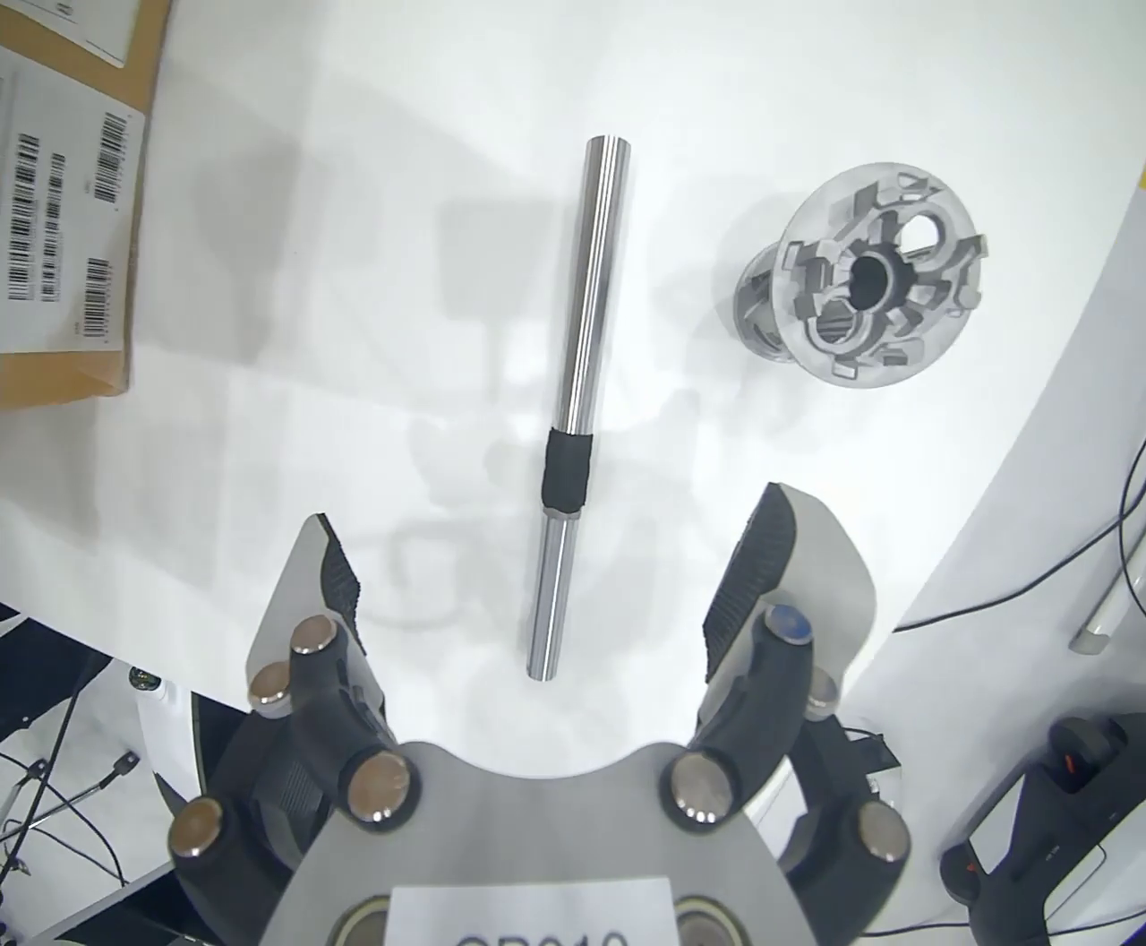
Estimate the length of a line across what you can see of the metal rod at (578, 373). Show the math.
True span ≈ 23.0 cm
Opposite edges: (540, 681), (608, 136)
Span in the image = √((608 − 540)² + (681 − 136)²) = 549 px
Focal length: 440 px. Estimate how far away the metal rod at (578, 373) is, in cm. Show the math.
Depth = focal length × true span ÷ span in the image = 440 × 23.0 ÷ 549 = 18.4 cm
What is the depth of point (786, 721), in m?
0.064
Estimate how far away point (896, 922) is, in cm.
102.6
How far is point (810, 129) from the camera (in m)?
0.153
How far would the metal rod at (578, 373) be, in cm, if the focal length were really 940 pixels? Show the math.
Depth = focal length × true span ÷ span in the image = 940 × 23.0 ÷ 549 = 39.4 cm
